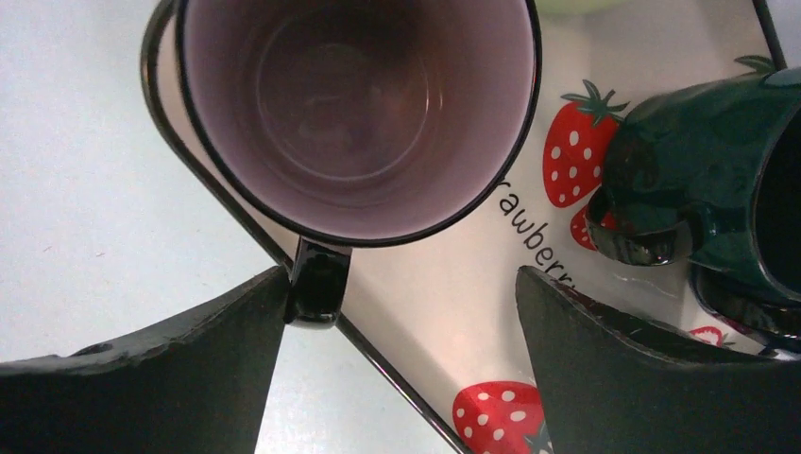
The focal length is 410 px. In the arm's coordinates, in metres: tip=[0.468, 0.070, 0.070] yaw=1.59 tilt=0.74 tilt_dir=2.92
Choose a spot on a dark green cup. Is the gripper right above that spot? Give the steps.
Dark green cup: at (719, 180)
Where the gripper would land: (381, 246)
Gap right in the image: about 0.117 m
Gap up in the image: about 0.034 m
Image right, in the arm's axes = (cos(yaw), sin(yaw)) = (cos(1.59), sin(1.59)) = (-0.019, 1.000)
Image up, in the arm's axes = (-sin(yaw), cos(yaw)) = (-1.000, -0.019)
Move = gap right * image right + gap up * image up = 0.117 * (-0.019, 1.000) + 0.034 * (-1.000, -0.019) = (-0.036, 0.116) m
Goal = tip + move = (0.468, 0.070) + (-0.036, 0.116) = (0.432, 0.186) m
Distance to move = sqrt((-0.036)^2 + 0.116^2) = 0.121 m
Lined up (within 0.02 m)? 0.121 >= 0.02, so no
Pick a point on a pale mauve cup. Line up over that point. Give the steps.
Pale mauve cup: at (354, 113)
Where the gripper would land: (381, 246)
Gap right in the image: about -0.014 m
Gap up in the image: about 0.060 m
Image right, in the arm's axes = (cos(yaw), sin(yaw)) = (cos(1.59), sin(1.59)) = (-0.019, 1.000)
Image up, in the arm's axes = (-sin(yaw), cos(yaw)) = (-1.000, -0.019)
Move = gap right * image right + gap up * image up = -0.014 * (-0.019, 1.000) + 0.060 * (-1.000, -0.019) = (-0.060, -0.015) m
Goal = tip + move = (0.468, 0.070) + (-0.060, -0.015) = (0.408, 0.055) m
Distance to move = sqrt((-0.060)^2 + (-0.015)^2) = 0.062 m
Lined up before moving (within 0.02 m)? 0.062 >= 0.02, so no
